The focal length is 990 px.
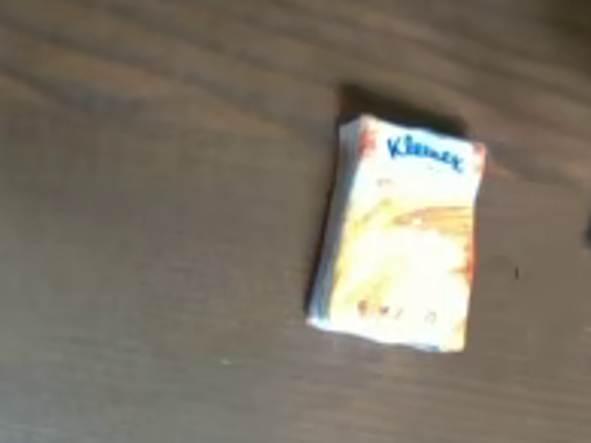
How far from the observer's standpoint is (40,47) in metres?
0.347

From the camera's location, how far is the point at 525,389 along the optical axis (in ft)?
1.258

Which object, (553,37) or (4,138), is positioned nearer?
(4,138)

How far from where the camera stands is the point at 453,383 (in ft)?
1.232

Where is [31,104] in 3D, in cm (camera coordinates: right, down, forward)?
(-9.4, -4.1, 34.3)

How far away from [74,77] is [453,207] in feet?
0.459

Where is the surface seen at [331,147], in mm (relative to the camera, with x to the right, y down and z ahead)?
(12, -27, 373)

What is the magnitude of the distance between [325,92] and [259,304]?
83 mm

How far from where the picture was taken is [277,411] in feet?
1.166

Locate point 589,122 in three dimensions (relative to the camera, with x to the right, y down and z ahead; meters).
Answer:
(0.111, -0.037, 0.404)

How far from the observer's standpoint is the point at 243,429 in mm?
351

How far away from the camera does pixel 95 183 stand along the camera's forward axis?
346 millimetres

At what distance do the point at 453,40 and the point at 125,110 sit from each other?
5.07 inches

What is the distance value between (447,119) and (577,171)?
56 millimetres

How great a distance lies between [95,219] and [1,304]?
45 millimetres

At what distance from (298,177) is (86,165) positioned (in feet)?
0.256

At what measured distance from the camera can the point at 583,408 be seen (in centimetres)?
38.9

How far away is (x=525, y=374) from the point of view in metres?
0.384

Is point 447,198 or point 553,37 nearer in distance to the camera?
point 447,198

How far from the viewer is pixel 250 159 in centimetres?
36.4
